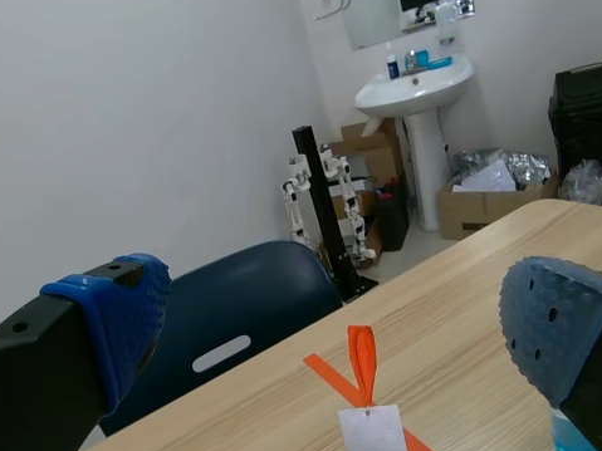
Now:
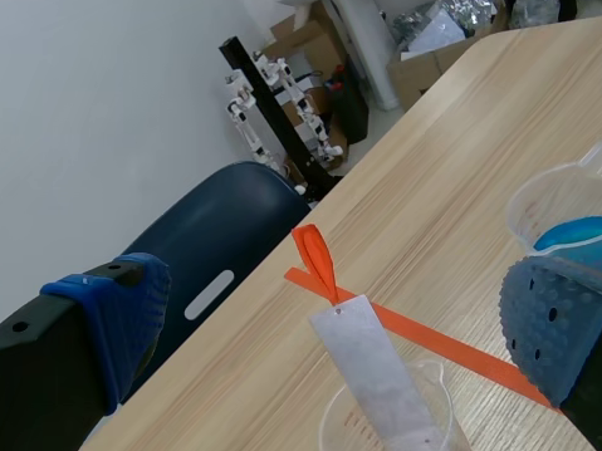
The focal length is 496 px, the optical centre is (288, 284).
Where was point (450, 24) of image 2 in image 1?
[505, 174]
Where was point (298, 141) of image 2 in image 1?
[337, 234]
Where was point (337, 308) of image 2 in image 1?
[367, 410]
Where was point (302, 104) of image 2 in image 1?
[351, 202]
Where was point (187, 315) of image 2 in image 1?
[195, 367]
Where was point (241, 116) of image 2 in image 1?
[293, 196]
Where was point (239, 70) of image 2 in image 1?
[303, 156]
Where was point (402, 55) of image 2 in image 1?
[454, 187]
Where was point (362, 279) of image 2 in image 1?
[379, 386]
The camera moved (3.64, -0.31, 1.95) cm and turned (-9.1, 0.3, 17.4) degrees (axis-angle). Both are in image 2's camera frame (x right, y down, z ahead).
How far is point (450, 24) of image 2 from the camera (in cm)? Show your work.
Match in image 1: (505, 174)
Lens distortion: small
Corrected for the turn = (505, 174) rotated by (9.1, -0.3, -17.4) degrees = (457, 24)
Disparity in x = 457 - 450 = 7 px, too small to triangulate
Depth ≈ 212.6 cm
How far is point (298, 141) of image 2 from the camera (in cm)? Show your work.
Match in image 1: (337, 234)
Lens distortion: small
Corrected for the turn = (337, 234) rotated by (9.1, -0.3, -17.4) degrees = (306, 141)
Disparity in x = 306 - 298 = 8 px, too small to triangulate
Depth ≈ 207.2 cm
